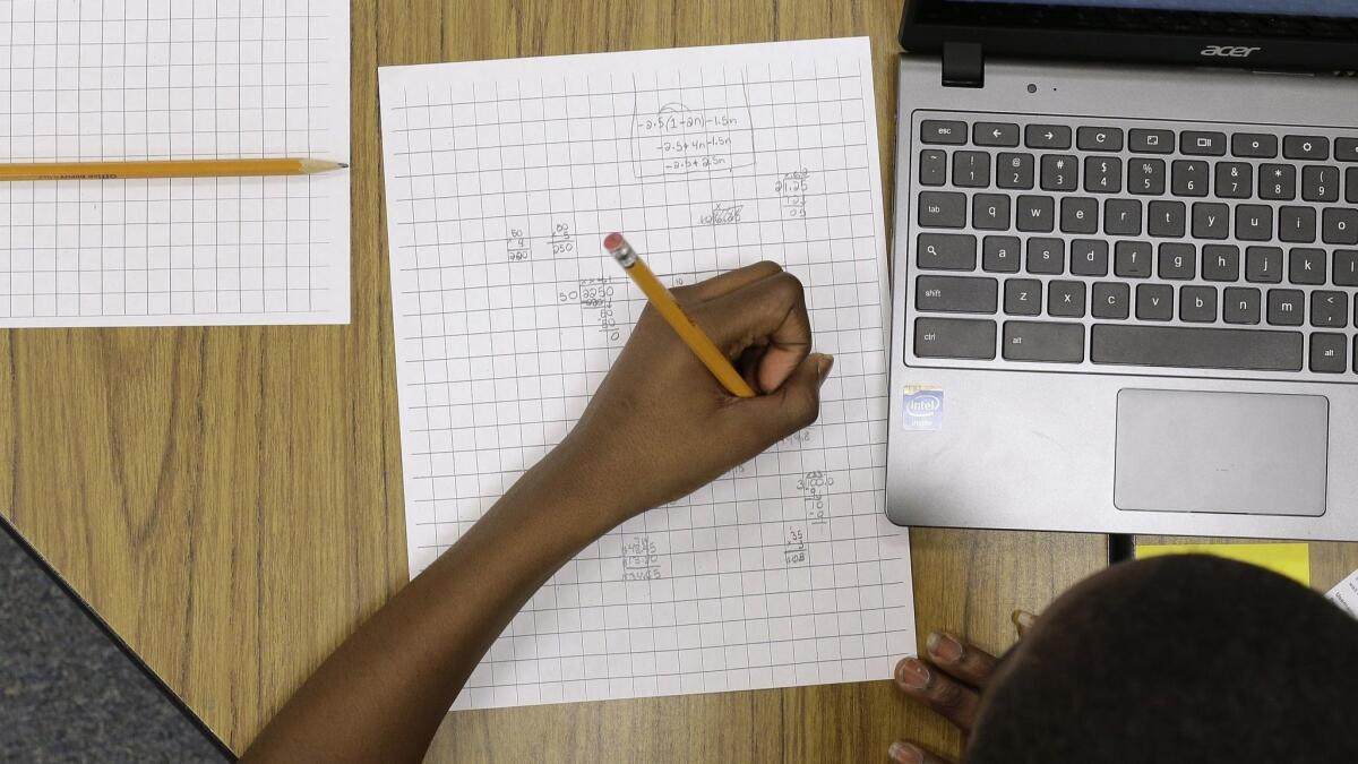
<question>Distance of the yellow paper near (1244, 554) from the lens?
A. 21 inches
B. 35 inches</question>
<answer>A.</answer>
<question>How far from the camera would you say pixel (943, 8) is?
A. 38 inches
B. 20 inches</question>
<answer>B.</answer>
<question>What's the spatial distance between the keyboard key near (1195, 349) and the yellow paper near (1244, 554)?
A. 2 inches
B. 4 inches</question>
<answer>B.</answer>
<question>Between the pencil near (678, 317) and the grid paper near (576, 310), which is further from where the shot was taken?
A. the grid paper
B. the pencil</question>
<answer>A.</answer>
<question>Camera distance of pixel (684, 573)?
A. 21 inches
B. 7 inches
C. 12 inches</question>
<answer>A.</answer>
